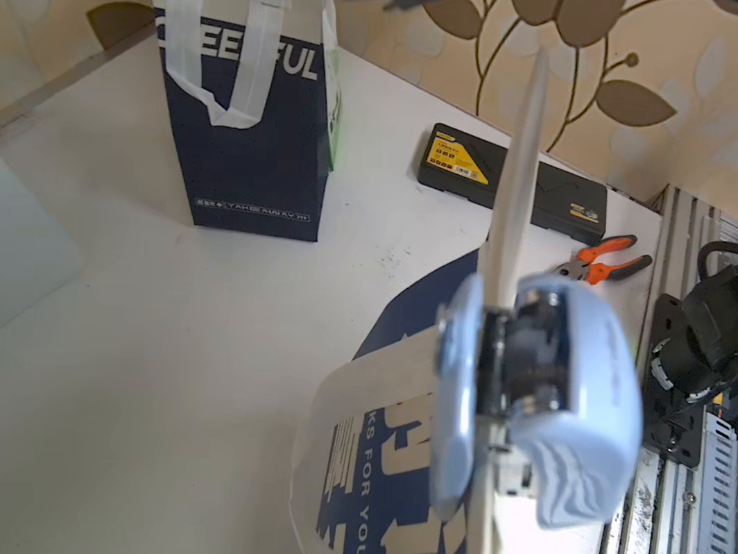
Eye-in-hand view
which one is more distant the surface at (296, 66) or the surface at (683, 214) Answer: the surface at (683, 214)
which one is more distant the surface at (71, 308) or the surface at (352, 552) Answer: the surface at (71, 308)
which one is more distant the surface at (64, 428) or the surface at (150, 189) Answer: the surface at (150, 189)
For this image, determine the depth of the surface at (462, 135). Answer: approximately 609 mm
